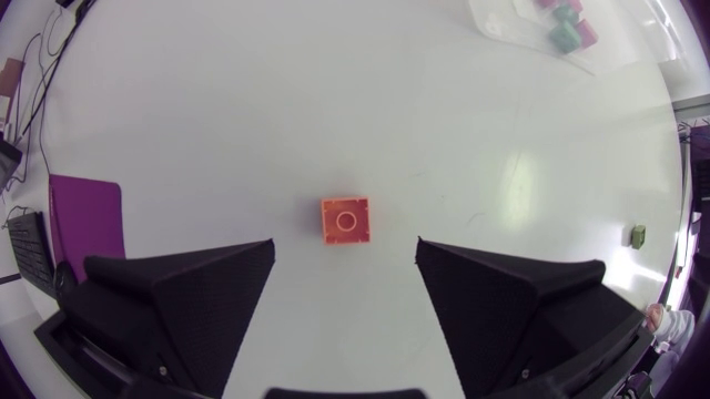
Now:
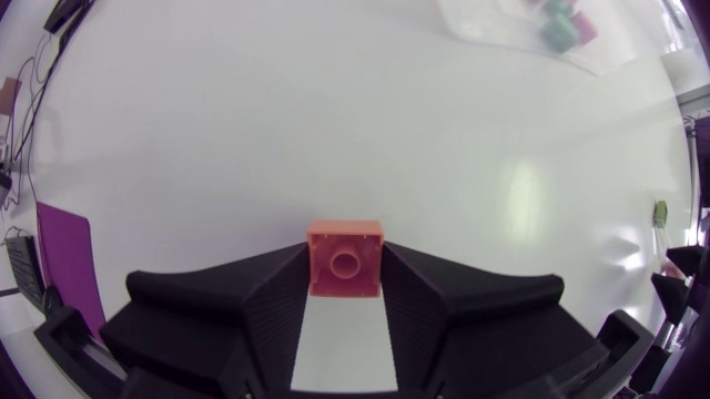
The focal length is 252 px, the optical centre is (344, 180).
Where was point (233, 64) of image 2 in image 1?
[292, 37]
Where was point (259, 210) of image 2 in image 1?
[320, 163]
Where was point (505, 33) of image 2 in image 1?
[519, 34]
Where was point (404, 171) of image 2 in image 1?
[441, 137]
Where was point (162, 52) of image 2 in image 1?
[212, 20]
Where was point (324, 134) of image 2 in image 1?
[379, 102]
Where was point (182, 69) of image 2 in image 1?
[237, 36]
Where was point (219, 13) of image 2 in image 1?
out of view
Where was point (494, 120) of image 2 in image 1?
[509, 103]
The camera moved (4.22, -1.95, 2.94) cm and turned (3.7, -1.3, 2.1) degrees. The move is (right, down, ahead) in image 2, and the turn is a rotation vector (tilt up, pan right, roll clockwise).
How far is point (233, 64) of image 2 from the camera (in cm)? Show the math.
Match in image 1: (292, 37)
Lens distortion: too large to triangulate
Depth ≈ 16.8 cm
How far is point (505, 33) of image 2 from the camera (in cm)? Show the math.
Match in image 1: (519, 34)
Lens distortion: too large to triangulate
Depth ≈ 16.7 cm
